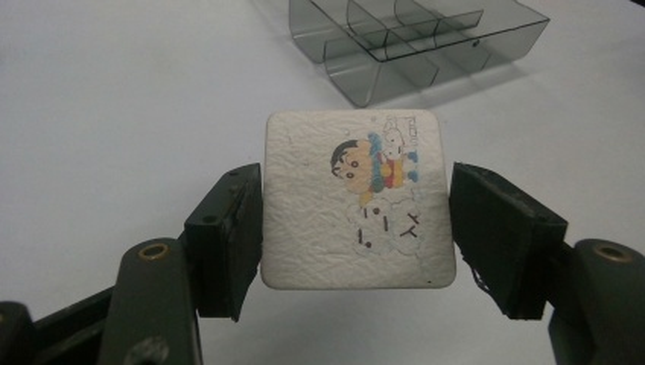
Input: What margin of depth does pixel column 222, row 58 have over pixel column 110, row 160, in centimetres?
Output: 7.5
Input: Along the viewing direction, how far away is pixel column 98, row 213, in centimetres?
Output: 16.8
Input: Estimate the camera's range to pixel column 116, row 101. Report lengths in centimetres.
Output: 22.2
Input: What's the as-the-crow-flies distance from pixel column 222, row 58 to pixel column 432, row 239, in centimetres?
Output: 23.8
